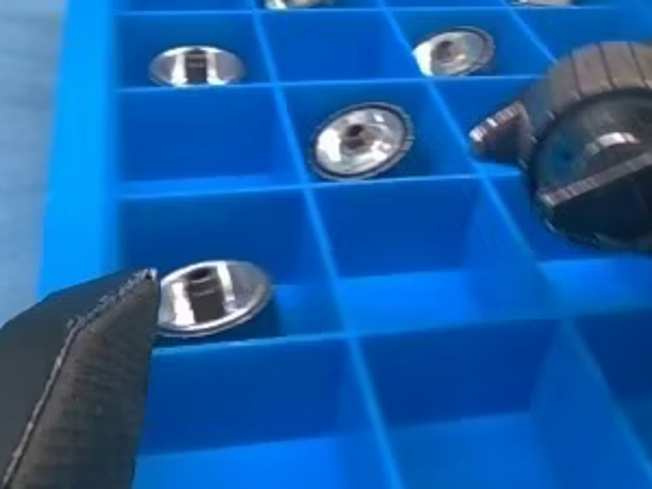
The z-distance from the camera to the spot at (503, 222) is 23.2 cm.
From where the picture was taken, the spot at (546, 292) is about 21.3 cm away.
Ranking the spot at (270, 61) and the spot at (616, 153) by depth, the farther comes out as the spot at (270, 61).
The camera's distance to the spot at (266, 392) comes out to 19.4 cm.
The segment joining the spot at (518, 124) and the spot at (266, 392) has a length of 8.1 cm.
